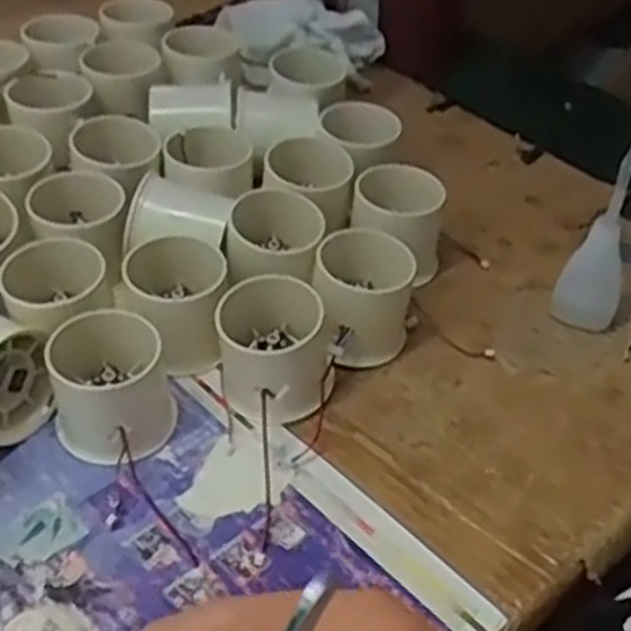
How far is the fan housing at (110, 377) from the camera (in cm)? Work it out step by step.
Edge pixels: (111, 308), (110, 465)
Physical size ≈ 7.5 cm
Size in pixels = √((111 − 110)² + (465 − 308)²) = 157 px
Focal length ≈ 880 px
Distance from the camera = focal length × physical size / size in pixels = 880 × 7.5 / 157 = 42.0 cm
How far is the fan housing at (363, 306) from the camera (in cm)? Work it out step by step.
Edge pixels: (362, 228), (362, 369)
Physical size ≈ 7.3 cm
Size in pixels = 369 − 228 = 141 px
Distance from the camera = focal length × physical size / size in pixels = 880 × 7.3 / 141 = 45.6 cm
